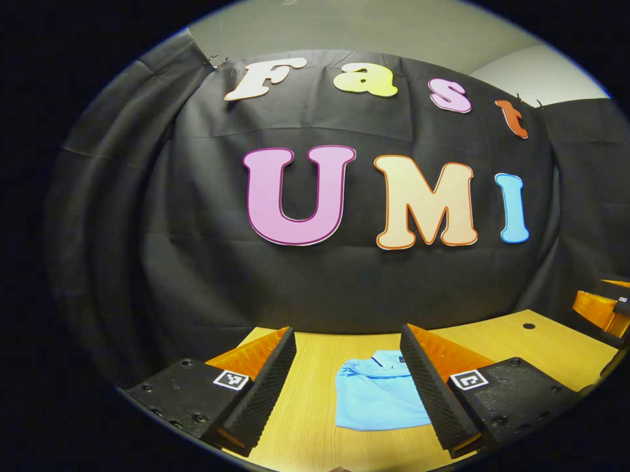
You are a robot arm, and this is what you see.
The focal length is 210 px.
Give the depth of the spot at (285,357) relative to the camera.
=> 10.8 cm or so.
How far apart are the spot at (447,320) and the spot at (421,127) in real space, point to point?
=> It comes to 69.9 cm.
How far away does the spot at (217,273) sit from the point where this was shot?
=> Around 58.0 cm.
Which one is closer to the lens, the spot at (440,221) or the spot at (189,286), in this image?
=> The spot at (440,221) is the nearer one.
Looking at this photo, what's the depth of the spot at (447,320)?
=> It's 51.4 cm away.
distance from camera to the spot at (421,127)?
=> Roughly 49.9 cm from the viewpoint.
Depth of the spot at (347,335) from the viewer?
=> 55.7 cm.
